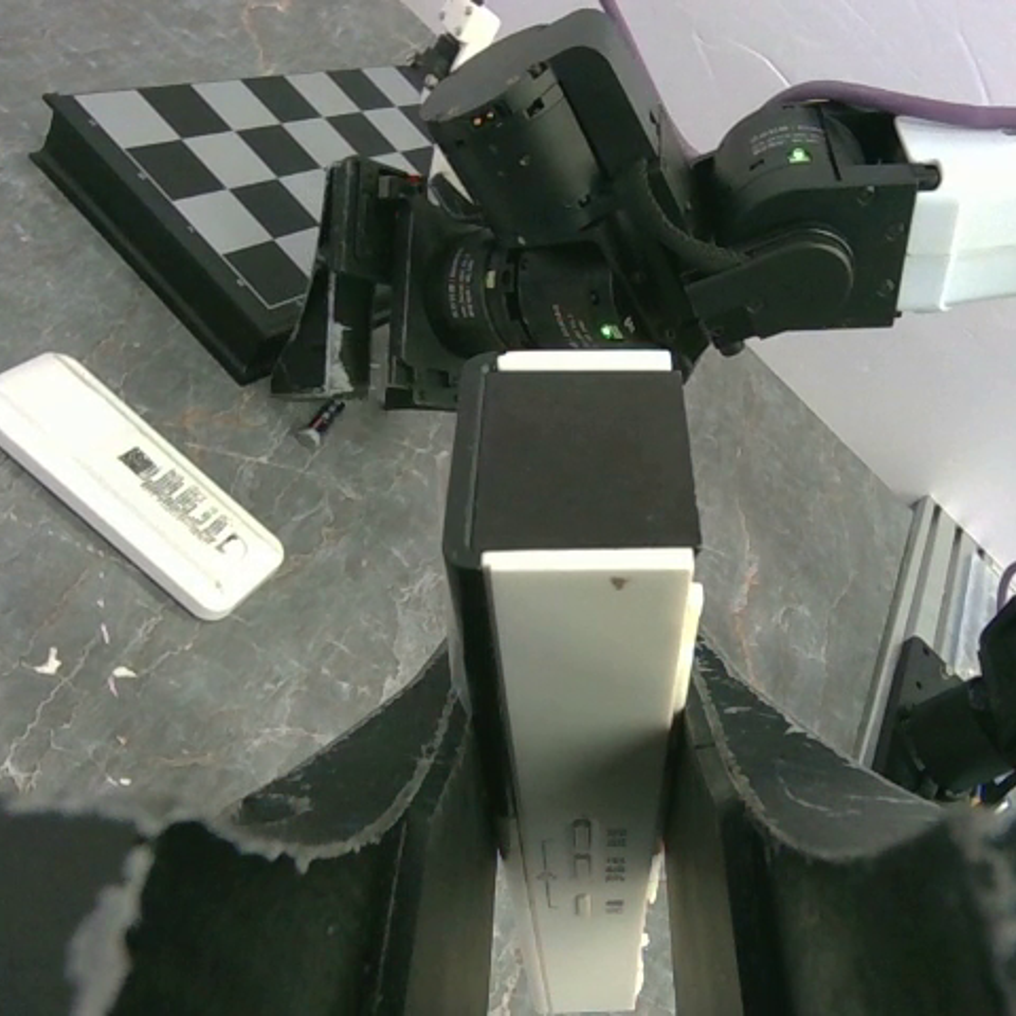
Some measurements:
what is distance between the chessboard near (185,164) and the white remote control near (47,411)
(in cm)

About 16.7 centimeters.

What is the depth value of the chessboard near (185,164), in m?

0.461 meters, roughly.

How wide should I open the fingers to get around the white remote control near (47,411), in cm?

Maybe 4.5 centimeters.

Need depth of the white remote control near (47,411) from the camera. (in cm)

It's 36.5 centimeters away.

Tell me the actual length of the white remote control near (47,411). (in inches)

It's 5.2 inches long.

